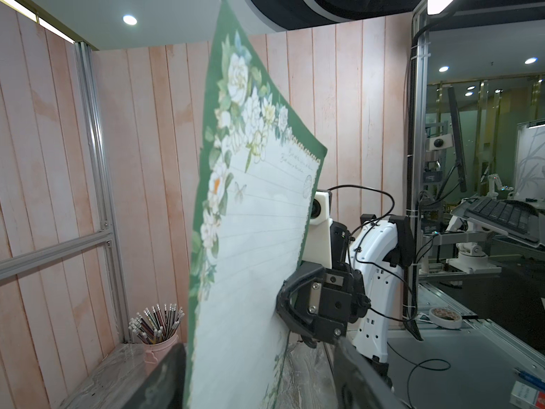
Work out how far left or right the sheet at pixel column 250, row 237 is from the claw.

6 mm left

How much more forward travel do the fingers need to be level with the sheet at pixel column 250, row 237?

48 mm

how far is the sheet at pixel column 250, row 237 off the gripper line vertically in the hand cam

19 mm up

